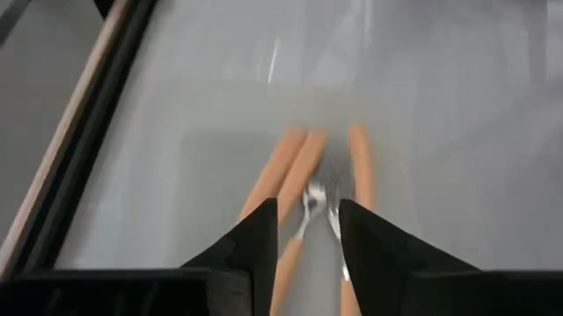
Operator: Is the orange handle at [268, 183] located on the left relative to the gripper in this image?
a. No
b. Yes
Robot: b
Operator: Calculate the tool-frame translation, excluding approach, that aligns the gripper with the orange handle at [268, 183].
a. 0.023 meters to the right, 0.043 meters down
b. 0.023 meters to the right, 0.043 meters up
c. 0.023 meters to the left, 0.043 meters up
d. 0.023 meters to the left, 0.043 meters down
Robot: d
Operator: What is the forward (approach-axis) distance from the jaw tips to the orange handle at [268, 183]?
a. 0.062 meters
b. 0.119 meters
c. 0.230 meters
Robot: b
